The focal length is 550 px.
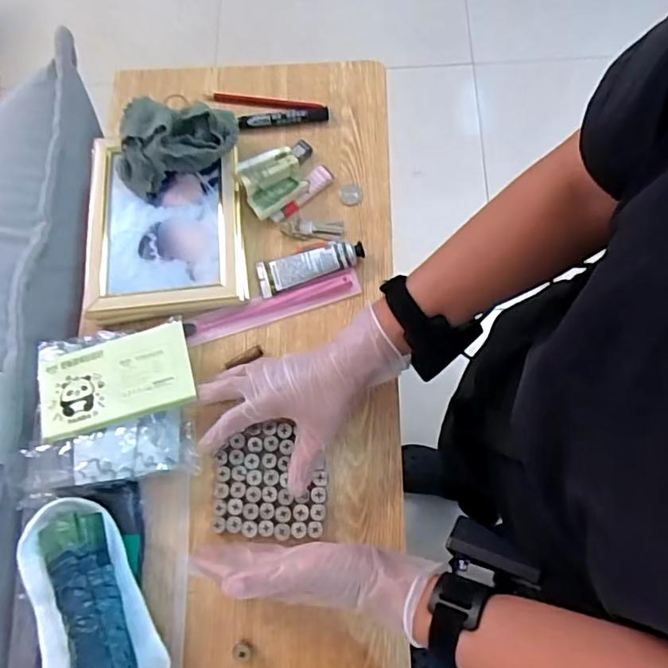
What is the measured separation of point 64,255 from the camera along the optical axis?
62.6 cm

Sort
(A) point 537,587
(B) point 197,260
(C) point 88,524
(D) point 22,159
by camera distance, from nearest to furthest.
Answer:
(A) point 537,587, (C) point 88,524, (B) point 197,260, (D) point 22,159

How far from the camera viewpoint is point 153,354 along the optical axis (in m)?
0.51

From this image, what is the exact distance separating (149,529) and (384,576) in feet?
0.76

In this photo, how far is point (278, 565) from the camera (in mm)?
404

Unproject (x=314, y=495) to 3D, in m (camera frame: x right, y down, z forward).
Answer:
(-0.018, 0.145, 0.499)

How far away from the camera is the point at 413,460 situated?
1.30 meters

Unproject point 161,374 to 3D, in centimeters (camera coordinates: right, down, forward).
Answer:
(-15.9, 3.7, 50.8)

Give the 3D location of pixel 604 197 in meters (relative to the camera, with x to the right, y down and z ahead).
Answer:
(0.176, -0.089, 0.361)

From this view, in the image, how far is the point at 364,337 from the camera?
457mm

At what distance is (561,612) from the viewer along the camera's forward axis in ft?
1.18

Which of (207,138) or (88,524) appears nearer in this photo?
(88,524)

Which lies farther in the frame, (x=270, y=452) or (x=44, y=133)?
(x=44, y=133)

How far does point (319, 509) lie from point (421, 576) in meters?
0.12

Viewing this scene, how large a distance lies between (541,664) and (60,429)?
417mm

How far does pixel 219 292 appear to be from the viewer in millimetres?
548

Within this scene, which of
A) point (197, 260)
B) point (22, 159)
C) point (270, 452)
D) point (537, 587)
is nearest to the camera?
point (537, 587)

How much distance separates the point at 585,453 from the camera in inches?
12.82

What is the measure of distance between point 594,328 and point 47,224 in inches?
22.31

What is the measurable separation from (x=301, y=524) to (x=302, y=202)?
1.068ft

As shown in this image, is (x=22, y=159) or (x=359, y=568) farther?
(x=22, y=159)

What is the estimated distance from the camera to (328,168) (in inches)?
23.65

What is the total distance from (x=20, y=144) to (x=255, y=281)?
323mm
